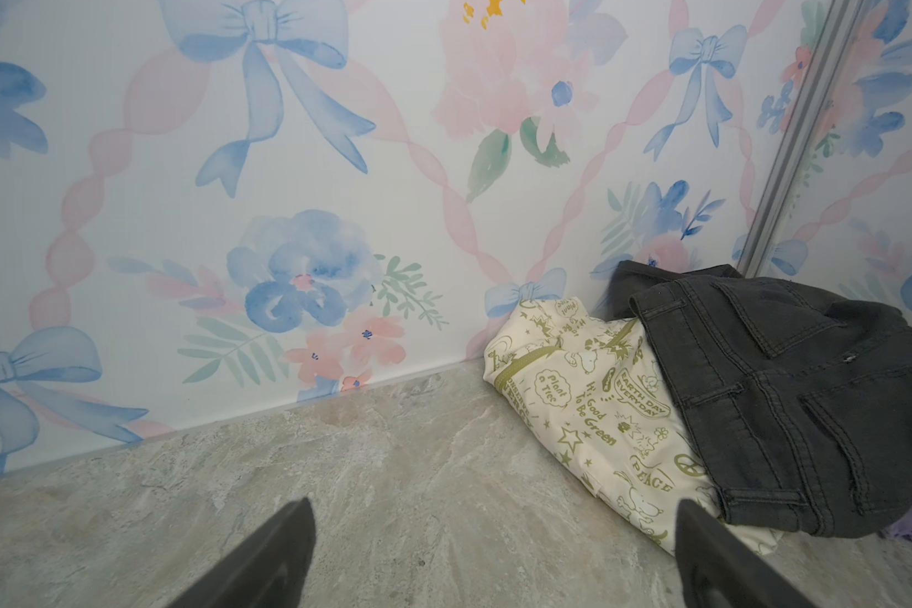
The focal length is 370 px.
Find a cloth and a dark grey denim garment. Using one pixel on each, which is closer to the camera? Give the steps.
Cloth: pixel (571, 368), depth ≈ 43.3 cm
Dark grey denim garment: pixel (828, 401), depth ≈ 36.4 cm
Comparison: 36.4 < 43.3
Answer: dark grey denim garment
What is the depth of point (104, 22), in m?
0.29
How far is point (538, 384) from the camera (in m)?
0.43
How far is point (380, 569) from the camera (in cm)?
30.4
